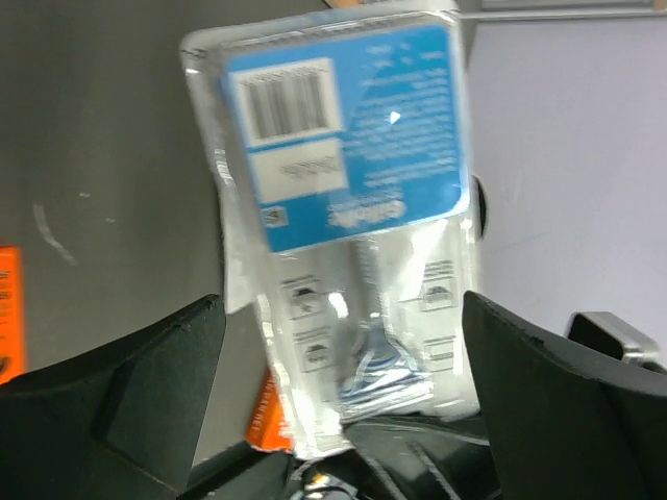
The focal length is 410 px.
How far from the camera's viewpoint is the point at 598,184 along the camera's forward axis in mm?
700

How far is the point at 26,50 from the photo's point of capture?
7.37 inches

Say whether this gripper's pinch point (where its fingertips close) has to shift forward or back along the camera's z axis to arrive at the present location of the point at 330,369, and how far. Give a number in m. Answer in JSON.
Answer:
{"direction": "forward", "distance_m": 0.037}

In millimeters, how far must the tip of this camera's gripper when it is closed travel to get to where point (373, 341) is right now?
44

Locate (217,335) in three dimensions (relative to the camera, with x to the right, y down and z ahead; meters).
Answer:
(-0.042, 0.030, 0.141)

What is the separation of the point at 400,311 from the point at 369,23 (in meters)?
0.116

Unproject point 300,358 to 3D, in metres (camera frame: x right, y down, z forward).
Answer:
(-0.017, 0.048, 0.181)

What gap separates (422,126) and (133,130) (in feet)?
0.590

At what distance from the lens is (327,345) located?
18.2cm

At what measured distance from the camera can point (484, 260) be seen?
2.587 feet

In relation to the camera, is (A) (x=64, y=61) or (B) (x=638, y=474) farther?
(A) (x=64, y=61)

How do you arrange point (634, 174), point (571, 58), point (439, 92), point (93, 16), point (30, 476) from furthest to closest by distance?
point (571, 58) > point (634, 174) > point (93, 16) > point (439, 92) > point (30, 476)

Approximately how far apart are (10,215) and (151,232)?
8.0 cm

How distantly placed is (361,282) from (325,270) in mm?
17

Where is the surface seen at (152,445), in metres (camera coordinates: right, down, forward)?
(-0.044, 0.046, 0.094)

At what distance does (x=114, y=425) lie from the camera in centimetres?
7.9

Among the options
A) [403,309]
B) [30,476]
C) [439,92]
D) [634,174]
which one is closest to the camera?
[30,476]

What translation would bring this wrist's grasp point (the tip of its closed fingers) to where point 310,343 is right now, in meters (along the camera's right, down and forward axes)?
(-0.014, 0.022, 0.031)

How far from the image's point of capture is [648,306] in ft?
2.176

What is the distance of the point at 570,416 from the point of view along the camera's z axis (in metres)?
0.077

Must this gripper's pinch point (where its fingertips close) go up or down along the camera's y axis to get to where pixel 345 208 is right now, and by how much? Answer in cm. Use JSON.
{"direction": "up", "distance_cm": 3.5}

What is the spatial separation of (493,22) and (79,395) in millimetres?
926

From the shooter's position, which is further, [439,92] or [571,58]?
[571,58]

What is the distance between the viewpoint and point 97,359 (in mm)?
86

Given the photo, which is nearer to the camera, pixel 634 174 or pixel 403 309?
pixel 403 309

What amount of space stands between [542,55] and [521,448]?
0.836 metres

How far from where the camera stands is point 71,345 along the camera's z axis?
0.780 ft
